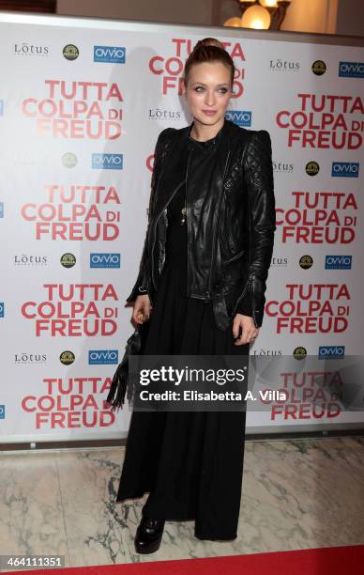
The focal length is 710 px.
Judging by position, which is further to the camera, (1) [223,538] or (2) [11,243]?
(2) [11,243]

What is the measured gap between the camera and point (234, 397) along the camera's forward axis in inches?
92.7

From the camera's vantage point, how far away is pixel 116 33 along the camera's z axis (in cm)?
287

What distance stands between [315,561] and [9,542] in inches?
39.9

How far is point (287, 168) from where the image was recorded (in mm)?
3105

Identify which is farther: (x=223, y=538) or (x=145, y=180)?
(x=145, y=180)

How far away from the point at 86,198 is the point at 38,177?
0.21 metres

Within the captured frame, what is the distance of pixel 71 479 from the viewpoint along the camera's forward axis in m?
2.87

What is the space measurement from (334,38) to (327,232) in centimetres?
83

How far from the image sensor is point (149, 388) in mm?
2580

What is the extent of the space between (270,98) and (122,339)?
122cm

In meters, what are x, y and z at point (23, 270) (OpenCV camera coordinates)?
(-0.66, -0.07, 2.96)

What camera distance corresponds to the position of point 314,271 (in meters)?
3.21

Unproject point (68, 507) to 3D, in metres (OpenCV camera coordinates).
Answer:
(-0.42, 0.82, 2.63)

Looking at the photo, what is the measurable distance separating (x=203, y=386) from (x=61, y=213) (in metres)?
1.02

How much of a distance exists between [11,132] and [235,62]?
0.97 m

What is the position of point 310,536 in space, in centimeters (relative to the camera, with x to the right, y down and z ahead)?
(45, 88, 251)

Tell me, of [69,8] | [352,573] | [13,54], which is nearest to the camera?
[352,573]

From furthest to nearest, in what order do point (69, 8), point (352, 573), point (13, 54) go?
1. point (69, 8)
2. point (13, 54)
3. point (352, 573)

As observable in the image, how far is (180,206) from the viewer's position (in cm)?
229

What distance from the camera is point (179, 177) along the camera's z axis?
229 centimetres

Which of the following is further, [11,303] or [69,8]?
[69,8]

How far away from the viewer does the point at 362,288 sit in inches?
129
